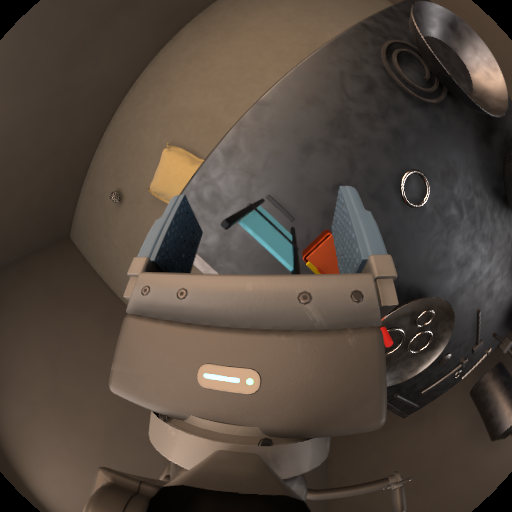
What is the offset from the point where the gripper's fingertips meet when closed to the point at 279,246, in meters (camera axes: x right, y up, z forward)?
(0.022, -0.019, 0.098)

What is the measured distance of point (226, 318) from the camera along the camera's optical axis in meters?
0.062

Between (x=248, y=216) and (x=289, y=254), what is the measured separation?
0.211 feet

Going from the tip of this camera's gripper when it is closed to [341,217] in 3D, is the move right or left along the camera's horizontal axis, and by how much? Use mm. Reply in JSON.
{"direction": "right", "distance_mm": 44}

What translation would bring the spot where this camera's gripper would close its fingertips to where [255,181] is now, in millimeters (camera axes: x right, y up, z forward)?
(-5, 165, 376)

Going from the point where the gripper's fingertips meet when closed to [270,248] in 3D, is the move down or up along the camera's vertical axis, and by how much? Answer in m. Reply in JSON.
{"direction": "down", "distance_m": 0.022}

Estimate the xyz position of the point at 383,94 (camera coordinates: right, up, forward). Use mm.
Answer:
(353, 447, 350)

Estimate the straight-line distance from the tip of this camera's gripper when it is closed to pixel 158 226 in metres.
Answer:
0.065

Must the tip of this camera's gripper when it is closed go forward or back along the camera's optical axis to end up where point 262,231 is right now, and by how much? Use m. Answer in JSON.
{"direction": "forward", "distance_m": 0.092}

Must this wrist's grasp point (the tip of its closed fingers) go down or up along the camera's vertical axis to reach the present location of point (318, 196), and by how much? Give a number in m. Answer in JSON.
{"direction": "up", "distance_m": 0.125}

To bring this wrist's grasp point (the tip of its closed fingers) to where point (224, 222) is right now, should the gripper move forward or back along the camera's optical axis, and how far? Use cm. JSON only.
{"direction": "forward", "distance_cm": 3.7}

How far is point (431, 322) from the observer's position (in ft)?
1.795

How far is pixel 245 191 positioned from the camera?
517mm

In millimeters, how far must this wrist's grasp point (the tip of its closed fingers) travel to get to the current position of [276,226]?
168

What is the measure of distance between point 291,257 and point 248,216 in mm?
68

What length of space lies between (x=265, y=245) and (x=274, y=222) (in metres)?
0.113

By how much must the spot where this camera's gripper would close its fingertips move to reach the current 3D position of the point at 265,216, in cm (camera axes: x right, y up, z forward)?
(0.9, 2.5, 14.8)

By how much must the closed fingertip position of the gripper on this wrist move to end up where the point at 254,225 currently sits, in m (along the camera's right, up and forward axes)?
(-0.006, 0.003, 0.087)

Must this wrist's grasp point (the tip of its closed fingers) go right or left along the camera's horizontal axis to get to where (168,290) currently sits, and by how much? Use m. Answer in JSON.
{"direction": "left", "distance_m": 0.037}

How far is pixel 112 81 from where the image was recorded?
2.797ft
